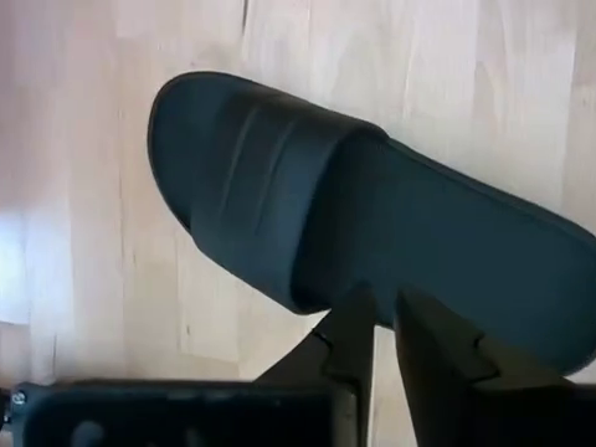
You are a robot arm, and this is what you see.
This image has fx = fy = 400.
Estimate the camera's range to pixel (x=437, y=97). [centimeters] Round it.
About 22 centimeters from the camera.

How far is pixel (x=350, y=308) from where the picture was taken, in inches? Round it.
Looks like 3 inches.

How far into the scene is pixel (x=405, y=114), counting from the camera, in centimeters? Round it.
Looks like 22 centimeters.

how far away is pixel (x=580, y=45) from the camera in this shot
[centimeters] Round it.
Roughly 19 centimeters.

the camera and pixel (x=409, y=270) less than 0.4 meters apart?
yes

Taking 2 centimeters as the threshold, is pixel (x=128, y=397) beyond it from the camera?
yes

